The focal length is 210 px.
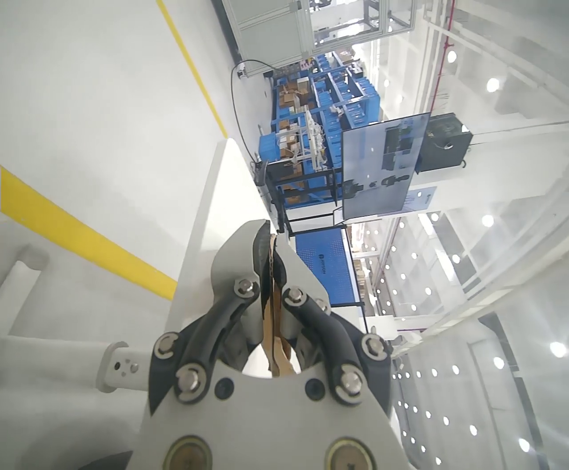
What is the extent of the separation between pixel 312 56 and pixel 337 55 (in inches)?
153.24

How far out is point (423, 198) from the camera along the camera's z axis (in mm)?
3458

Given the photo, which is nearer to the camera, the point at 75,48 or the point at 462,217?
the point at 75,48

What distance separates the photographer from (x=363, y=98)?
3866 millimetres

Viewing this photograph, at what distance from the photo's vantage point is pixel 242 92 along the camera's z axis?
2.66 m

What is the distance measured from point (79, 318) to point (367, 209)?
304.7cm

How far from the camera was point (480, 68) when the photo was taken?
2.99 meters

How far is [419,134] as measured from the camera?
2026mm

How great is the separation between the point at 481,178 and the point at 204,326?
4.43 metres

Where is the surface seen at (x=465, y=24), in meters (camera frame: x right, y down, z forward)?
(2.976, -3.295, 2.797)

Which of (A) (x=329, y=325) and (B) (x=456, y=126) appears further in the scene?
(B) (x=456, y=126)

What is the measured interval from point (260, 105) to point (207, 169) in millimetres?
2694

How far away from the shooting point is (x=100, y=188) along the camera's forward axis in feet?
2.38

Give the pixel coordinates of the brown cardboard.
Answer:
(271, 330)

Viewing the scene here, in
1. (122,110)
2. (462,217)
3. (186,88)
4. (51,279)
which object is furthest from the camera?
(462,217)

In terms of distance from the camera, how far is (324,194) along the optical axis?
129.90 inches

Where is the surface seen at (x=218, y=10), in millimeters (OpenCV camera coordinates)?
(-598, -2554, 2198)

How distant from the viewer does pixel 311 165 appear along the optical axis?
3018 mm
